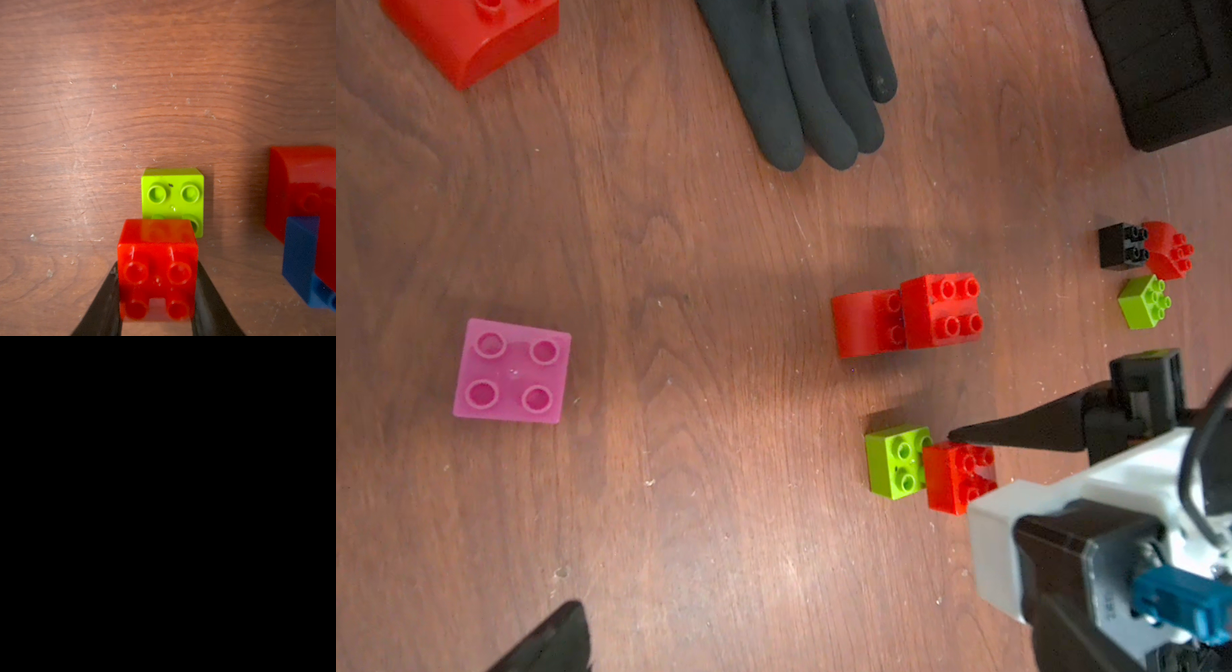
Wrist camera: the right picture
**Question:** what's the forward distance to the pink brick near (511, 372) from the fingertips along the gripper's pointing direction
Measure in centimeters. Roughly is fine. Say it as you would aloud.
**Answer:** Eight centimetres

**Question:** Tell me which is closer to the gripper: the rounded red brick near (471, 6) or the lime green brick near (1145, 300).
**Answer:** The rounded red brick

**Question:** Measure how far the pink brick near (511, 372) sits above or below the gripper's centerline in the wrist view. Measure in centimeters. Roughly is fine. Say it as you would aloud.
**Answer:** Up by one centimetre

